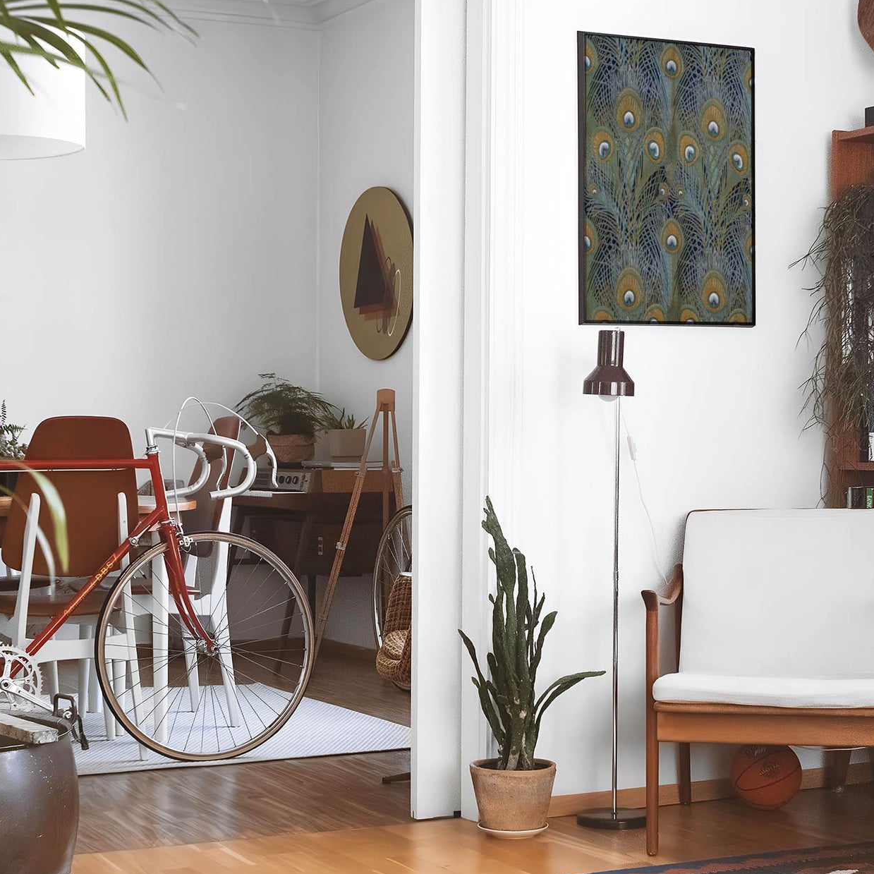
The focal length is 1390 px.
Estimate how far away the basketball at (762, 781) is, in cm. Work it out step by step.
Opposite edges: (730, 777), (802, 777)
Actual size: about 19.1 cm
Size in pixels = 802 - 730 = 72 px
Depth = focal length * actual size / size in pixels = 1390 * 19.1 / 72 = 368.7 cm
